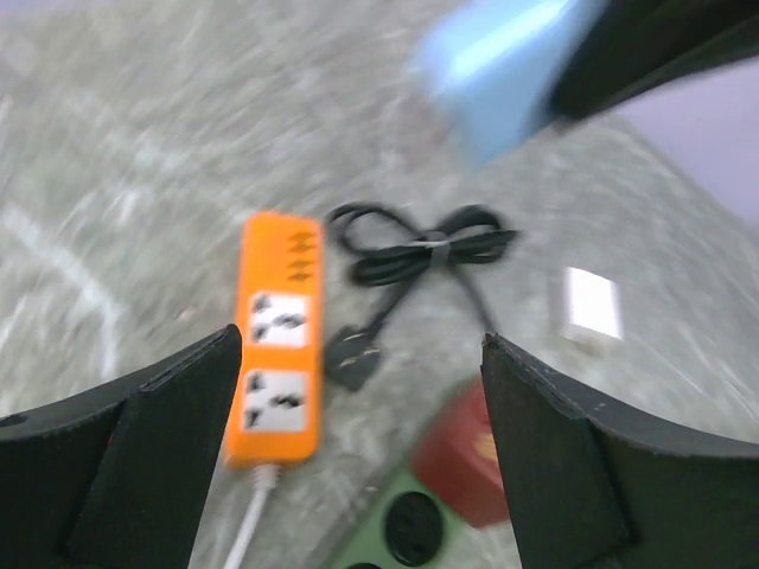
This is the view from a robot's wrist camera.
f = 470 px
- On the screen, to get to the pale blue plug, which vertical direction does the orange power strip need to take?
- up
- To put the pale blue plug where the orange power strip is, should it go right or left in the photo?
- left
- Please say whether the dark red cube adapter appears left or right of the orange power strip in the photo.
- right
- Relative to the photo, should the pale blue plug be pushed down or up so it arrives at the dark red cube adapter?
- down
- Depth relative to the camera, the dark red cube adapter vs the pale blue plug: closer or farther?
- farther
